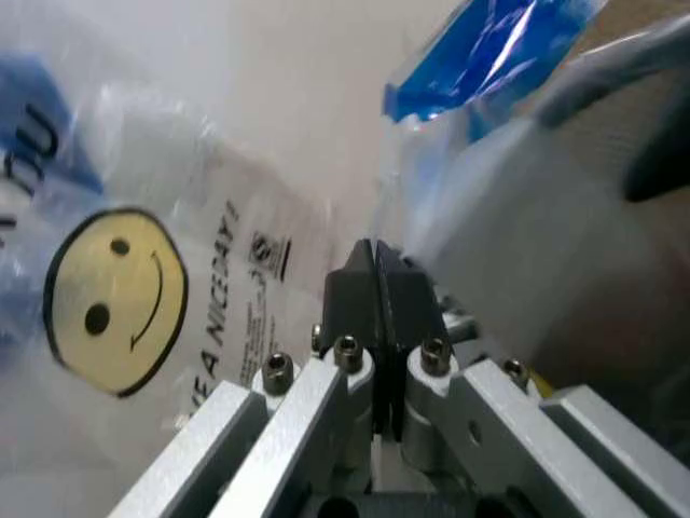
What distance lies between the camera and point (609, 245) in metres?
0.144

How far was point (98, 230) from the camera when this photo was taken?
0.877 feet

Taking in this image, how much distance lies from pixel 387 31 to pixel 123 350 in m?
0.419

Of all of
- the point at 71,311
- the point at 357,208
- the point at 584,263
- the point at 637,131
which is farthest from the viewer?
the point at 357,208

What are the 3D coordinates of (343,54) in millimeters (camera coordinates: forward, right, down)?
(427, 3, -191)

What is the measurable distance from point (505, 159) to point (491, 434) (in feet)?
0.288

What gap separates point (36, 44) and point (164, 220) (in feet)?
0.412

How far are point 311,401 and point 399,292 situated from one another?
0.154ft

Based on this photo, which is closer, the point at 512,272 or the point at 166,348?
the point at 512,272

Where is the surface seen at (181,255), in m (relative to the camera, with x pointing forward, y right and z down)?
(0.305, -0.139, -0.005)

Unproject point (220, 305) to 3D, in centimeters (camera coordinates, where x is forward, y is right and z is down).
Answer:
(30.3, -10.5, 2.8)

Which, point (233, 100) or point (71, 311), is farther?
point (233, 100)

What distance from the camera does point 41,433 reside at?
0.256 metres

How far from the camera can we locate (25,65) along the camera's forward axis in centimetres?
25.2

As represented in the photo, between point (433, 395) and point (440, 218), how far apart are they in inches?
2.85

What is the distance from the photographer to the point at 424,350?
0.091 metres

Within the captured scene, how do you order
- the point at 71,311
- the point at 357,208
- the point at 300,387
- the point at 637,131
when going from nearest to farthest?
1. the point at 300,387
2. the point at 637,131
3. the point at 71,311
4. the point at 357,208

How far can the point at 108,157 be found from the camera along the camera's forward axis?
0.286m

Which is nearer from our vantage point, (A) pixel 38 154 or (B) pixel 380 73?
(A) pixel 38 154

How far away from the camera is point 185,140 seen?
0.321m

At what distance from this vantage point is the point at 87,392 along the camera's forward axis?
0.233 metres

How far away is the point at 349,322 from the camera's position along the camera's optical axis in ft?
0.340

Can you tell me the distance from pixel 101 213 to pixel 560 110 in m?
0.308
